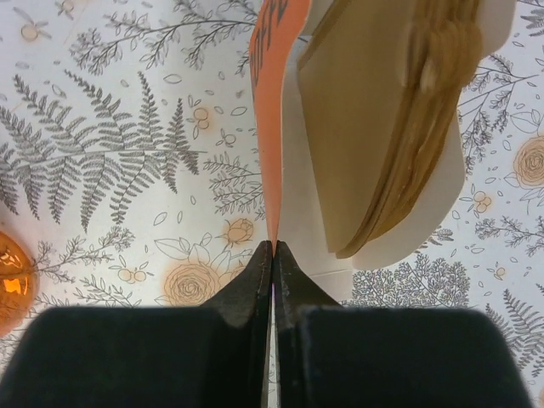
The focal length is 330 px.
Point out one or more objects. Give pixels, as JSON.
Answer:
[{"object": "filter packet", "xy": [269, 127]}]

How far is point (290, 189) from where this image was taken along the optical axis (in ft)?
0.756

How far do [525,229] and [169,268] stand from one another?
28.3 cm

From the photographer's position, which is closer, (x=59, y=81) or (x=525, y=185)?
(x=59, y=81)

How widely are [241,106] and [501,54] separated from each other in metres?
0.184

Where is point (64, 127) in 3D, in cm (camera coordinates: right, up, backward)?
(-13.3, 5.1, -20.7)

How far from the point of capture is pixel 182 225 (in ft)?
0.763

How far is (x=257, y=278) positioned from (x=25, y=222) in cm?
20.1

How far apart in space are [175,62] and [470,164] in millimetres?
220

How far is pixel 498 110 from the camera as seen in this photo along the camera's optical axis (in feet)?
0.785

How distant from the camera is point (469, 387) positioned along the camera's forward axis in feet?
0.093

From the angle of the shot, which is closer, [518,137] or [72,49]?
[72,49]

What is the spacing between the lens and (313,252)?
0.812 ft

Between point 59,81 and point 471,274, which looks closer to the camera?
point 59,81

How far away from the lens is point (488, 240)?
267 millimetres

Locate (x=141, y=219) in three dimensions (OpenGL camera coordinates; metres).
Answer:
(-0.092, -0.008, -0.228)

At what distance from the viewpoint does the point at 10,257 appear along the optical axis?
0.222m

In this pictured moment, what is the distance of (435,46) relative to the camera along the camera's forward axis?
4.96 inches
